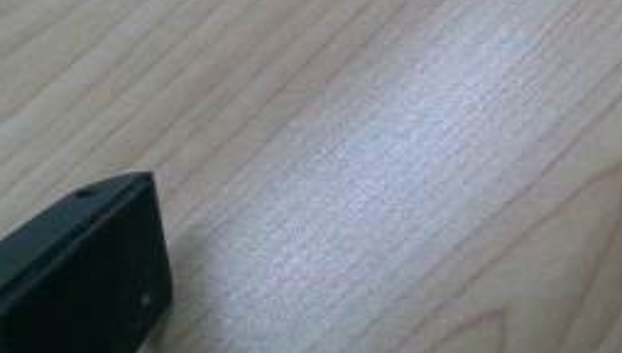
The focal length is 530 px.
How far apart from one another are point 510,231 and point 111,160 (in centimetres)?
9.9

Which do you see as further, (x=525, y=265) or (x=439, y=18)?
(x=439, y=18)

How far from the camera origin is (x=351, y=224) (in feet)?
0.415

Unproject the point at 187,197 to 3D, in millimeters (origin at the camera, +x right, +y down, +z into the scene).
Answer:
(-29, 5, 135)

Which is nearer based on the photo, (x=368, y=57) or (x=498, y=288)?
(x=498, y=288)

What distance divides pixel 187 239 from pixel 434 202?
59mm

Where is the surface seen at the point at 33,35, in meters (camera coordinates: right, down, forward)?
(-0.074, -0.038, 0.159)

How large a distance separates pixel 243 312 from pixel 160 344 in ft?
0.062

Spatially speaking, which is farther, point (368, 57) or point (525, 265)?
point (368, 57)

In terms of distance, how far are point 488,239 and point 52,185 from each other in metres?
0.106

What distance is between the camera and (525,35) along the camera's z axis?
0.468 feet

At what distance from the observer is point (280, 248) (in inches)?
4.99

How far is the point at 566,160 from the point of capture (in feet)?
0.411

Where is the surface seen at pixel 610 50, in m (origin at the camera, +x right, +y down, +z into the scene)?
(0.082, -0.035, 0.136)

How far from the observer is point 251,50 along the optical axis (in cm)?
14.9

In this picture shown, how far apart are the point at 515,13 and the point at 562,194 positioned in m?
0.056

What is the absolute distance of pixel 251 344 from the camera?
0.391ft

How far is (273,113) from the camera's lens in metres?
0.141

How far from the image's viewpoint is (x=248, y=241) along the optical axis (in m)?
0.129

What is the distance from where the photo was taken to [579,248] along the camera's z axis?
0.382ft
